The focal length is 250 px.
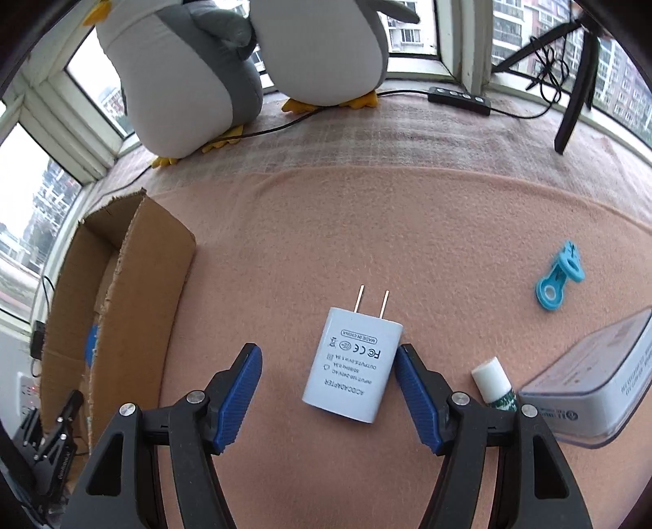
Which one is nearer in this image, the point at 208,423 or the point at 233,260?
the point at 208,423

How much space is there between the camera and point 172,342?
6.17 inches

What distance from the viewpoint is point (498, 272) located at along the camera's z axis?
125 millimetres

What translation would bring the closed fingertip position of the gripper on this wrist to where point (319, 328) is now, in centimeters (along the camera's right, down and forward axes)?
(-0.5, -1.1, 0.9)

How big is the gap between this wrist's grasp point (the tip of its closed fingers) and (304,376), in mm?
20

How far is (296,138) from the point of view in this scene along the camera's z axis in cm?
21.2

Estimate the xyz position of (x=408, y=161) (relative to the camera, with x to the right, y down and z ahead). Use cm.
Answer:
(6.2, -9.4, 17.2)

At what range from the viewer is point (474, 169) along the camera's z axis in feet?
0.51

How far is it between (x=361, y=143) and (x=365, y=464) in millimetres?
230

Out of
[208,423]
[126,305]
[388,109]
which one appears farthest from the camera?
[388,109]

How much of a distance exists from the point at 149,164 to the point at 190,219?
0.761ft

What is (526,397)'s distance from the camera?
84mm

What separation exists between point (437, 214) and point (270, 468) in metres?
0.19

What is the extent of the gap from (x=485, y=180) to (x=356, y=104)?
150mm

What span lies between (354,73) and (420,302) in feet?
0.69

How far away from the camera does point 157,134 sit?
0.678ft

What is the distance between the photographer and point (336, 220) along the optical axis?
0.533 ft

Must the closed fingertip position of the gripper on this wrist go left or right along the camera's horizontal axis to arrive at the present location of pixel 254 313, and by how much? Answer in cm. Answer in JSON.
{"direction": "left", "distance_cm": 4.6}

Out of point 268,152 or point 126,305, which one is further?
point 268,152

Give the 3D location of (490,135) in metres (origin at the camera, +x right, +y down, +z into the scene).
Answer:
(0.149, -0.135, 0.164)

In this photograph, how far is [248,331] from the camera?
0.481 ft

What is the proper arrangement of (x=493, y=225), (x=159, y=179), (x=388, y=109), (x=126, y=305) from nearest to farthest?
(x=126, y=305) < (x=493, y=225) < (x=388, y=109) < (x=159, y=179)

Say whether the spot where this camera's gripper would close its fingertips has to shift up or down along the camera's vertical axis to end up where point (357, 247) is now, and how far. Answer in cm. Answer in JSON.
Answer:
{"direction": "up", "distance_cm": 5.8}

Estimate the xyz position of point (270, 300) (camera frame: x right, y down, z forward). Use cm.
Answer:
(-3.5, 1.1, 15.1)

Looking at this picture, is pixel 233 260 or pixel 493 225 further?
pixel 233 260

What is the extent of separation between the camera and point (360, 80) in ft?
0.59
